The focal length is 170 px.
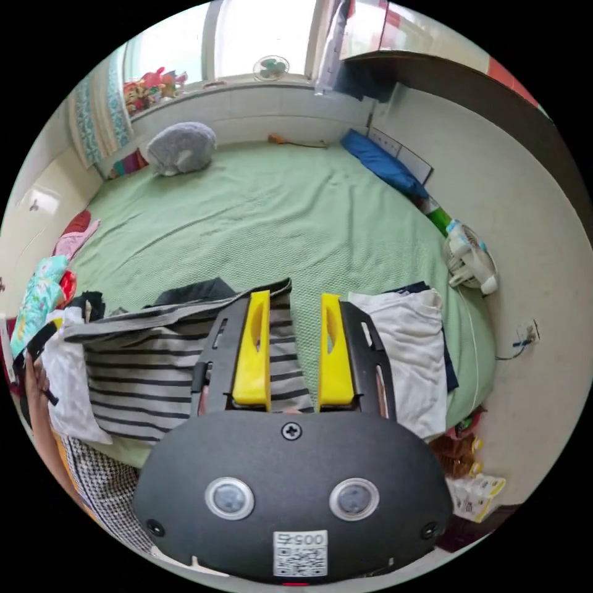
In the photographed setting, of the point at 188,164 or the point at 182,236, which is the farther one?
the point at 188,164

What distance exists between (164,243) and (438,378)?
2.696 ft

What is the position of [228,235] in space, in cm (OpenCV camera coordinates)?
(-19.4, -17.9, 43.1)

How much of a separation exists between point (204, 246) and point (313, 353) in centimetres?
38.9

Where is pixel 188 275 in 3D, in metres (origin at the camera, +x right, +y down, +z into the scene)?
(-0.272, -0.064, 0.374)

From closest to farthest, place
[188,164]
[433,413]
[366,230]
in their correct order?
[433,413], [366,230], [188,164]

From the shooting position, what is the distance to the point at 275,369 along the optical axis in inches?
11.22

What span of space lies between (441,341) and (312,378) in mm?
313

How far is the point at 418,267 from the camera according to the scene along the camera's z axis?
438mm

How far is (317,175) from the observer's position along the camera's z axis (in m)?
0.618

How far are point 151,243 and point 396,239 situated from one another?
2.586ft

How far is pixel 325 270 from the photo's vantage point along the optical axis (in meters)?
0.398

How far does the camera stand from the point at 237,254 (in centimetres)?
40.8

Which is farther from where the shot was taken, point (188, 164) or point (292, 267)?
point (188, 164)

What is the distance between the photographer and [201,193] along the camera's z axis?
1.790 ft

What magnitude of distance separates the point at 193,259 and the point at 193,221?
177 millimetres

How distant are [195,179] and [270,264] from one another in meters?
0.664

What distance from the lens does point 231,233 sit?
43.7 cm

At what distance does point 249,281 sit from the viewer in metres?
0.380

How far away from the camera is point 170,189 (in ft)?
1.837

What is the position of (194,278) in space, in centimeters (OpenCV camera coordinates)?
(-25.3, -5.4, 37.3)

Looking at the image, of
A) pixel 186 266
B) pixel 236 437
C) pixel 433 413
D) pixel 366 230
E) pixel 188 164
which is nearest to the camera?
pixel 236 437

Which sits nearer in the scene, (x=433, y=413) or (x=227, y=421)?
(x=227, y=421)
